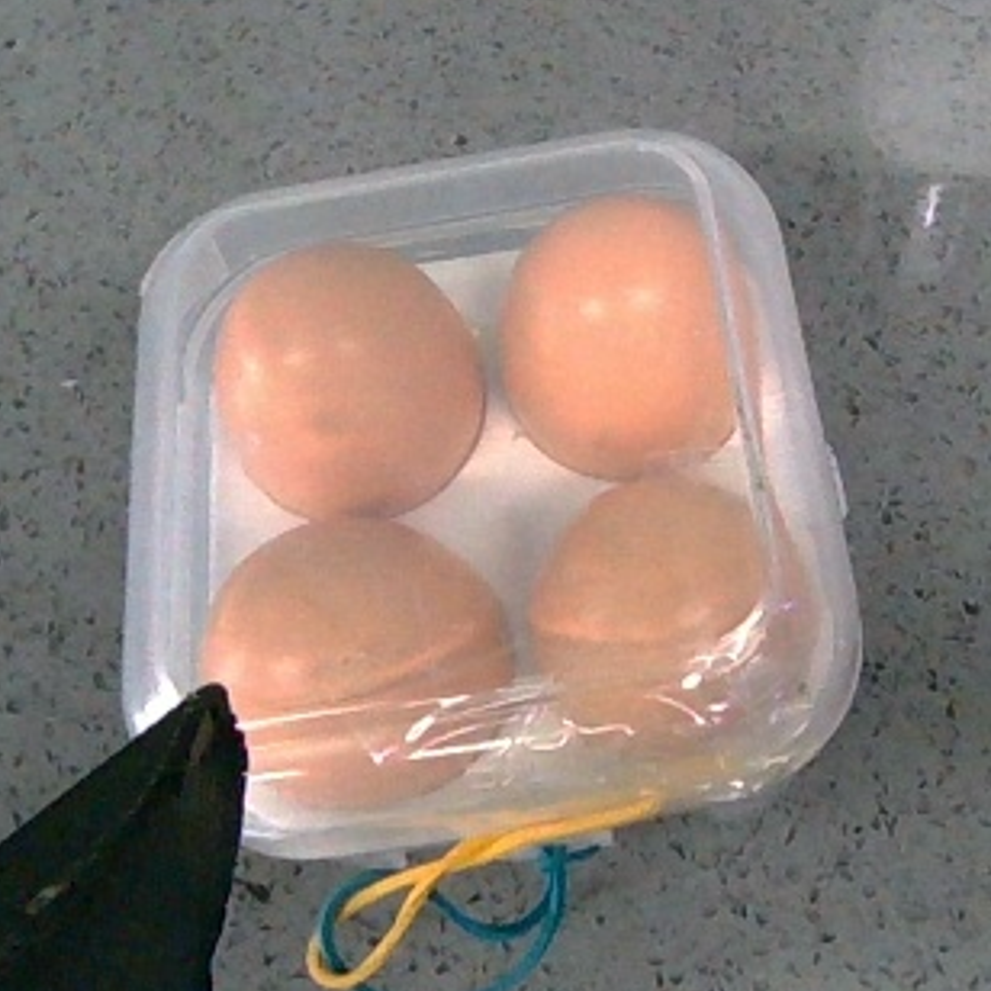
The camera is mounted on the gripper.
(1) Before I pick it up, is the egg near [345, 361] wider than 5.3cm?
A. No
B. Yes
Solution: A. No
